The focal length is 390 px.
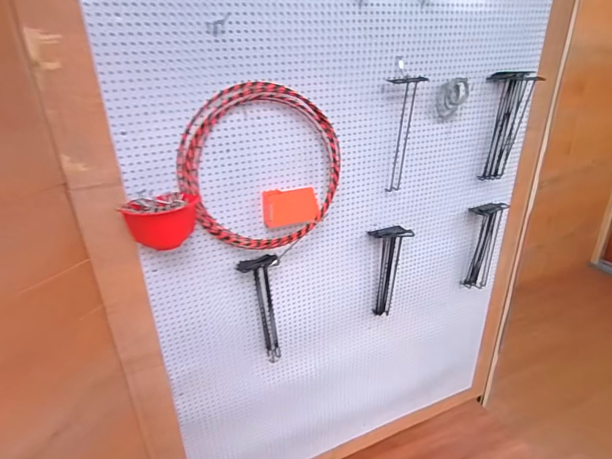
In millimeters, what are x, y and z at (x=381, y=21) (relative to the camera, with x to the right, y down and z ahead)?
(177, -489, 926)

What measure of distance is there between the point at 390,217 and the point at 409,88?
0.361 m

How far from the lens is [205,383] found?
3.612 feet

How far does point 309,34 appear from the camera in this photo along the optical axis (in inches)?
34.20

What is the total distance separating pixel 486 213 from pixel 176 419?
1146 millimetres

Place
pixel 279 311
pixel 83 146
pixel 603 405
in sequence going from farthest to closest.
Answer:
pixel 603 405, pixel 279 311, pixel 83 146

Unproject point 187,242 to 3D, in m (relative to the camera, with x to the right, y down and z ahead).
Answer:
(-0.281, 0.031, 0.911)

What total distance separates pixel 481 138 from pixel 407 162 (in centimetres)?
28.2

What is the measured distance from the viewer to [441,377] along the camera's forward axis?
1585 mm

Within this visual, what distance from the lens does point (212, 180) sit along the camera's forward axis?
888 millimetres

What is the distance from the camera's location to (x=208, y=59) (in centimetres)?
79.8

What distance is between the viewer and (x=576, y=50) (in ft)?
7.592

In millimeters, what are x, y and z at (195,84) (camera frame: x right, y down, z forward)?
(-231, -301, 803)

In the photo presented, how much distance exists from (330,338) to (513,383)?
1.443 meters

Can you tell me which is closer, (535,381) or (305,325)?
(305,325)

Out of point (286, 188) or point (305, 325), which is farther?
point (305, 325)

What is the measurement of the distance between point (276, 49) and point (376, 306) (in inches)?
32.10

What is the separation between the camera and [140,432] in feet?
3.312

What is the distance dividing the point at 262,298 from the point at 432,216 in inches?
23.51

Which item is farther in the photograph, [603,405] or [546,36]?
[603,405]

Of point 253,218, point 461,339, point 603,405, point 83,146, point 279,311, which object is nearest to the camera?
point 83,146

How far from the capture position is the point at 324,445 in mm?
1449

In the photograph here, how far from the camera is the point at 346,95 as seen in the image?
97.1 centimetres
